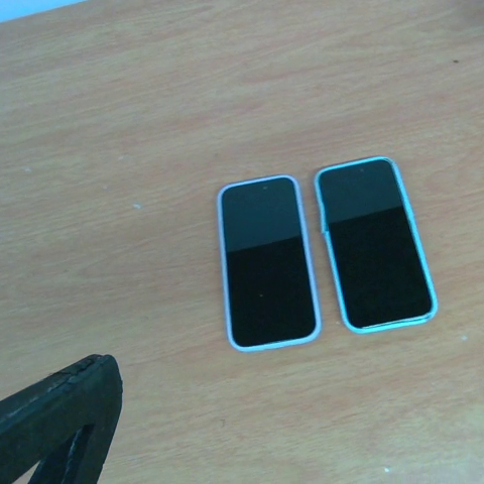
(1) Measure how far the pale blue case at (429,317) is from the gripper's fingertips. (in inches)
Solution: 9.3in
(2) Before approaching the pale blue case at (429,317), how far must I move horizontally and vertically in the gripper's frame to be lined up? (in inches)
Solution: right: 3.8in and down: 4.6in
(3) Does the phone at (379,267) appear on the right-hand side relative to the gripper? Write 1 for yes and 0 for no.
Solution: 1
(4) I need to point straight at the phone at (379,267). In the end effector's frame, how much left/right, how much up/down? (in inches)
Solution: right: 2.4in and down: 3.6in
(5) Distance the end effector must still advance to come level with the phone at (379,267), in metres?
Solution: 0.215m
